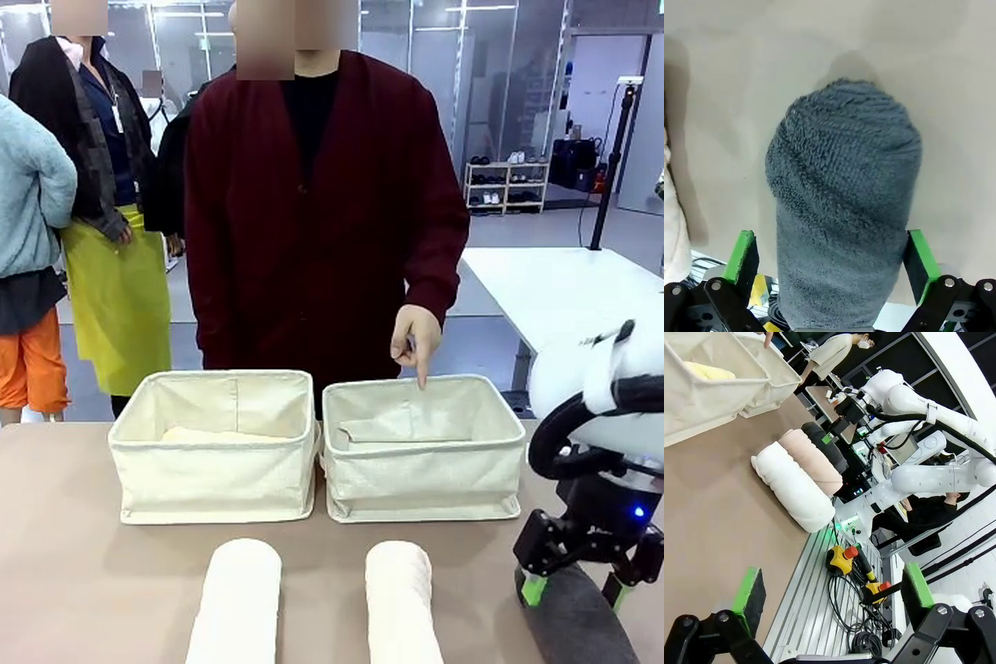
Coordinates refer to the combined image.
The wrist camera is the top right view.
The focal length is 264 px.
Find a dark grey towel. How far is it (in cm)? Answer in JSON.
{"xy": [843, 195], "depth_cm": 11.6}
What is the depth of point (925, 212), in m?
0.19
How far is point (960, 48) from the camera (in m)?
0.13
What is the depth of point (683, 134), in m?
0.20
